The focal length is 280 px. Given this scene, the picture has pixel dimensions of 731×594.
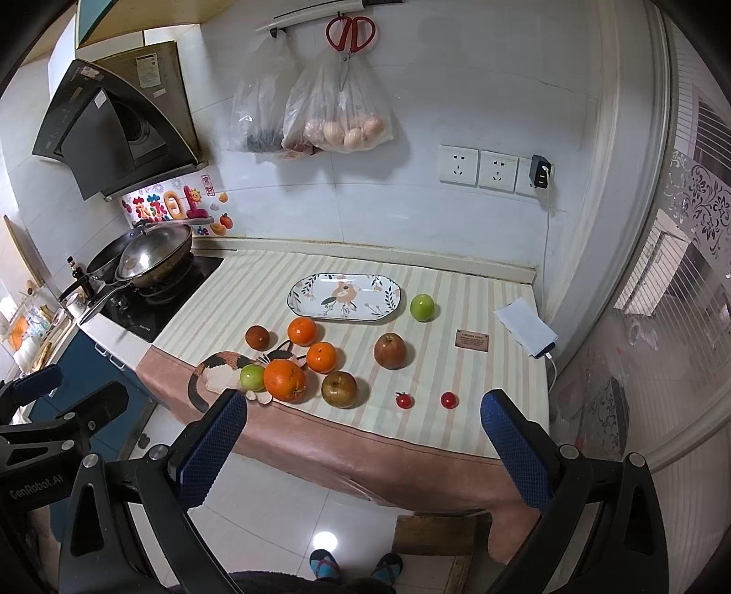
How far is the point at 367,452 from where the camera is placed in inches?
17.04

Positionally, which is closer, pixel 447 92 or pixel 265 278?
pixel 447 92

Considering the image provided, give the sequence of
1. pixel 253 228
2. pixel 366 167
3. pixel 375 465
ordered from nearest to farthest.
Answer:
pixel 375 465, pixel 366 167, pixel 253 228

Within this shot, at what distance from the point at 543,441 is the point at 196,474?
115mm

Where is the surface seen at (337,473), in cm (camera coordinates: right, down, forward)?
(-4.5, 28.4, 43.5)

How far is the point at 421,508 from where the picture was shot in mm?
464

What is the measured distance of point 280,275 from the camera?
31.67 inches

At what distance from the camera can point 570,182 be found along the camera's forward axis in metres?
0.46

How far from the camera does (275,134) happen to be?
20.08 inches

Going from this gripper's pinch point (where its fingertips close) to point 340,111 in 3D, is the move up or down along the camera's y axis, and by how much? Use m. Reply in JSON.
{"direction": "up", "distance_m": 0.436}

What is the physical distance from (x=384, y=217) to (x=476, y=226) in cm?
23.9

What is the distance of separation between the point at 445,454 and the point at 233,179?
90.4cm

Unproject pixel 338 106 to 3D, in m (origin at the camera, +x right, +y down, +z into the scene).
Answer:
(-0.051, -0.410, 0.458)

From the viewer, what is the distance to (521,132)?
1.430 feet

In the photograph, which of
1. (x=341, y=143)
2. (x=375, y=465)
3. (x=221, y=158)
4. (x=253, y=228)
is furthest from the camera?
(x=253, y=228)

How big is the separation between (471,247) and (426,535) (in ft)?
3.02

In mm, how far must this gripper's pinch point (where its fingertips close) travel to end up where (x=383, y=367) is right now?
433

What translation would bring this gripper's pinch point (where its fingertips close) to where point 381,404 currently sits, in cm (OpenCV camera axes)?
(3.2, 13.4, 36.8)

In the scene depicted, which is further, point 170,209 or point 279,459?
point 170,209

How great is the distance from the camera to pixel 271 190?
0.74 metres

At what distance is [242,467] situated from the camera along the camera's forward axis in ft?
3.60

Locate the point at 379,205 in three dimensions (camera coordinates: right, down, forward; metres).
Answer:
(0.042, -0.270, 0.690)

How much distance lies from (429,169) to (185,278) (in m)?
0.83

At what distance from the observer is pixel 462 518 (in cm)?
73.3

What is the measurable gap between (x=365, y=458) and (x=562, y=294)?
0.55 m

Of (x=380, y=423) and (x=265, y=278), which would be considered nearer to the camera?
(x=380, y=423)

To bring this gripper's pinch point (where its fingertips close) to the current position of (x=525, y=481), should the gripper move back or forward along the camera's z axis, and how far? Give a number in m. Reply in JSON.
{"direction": "back", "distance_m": 0.059}
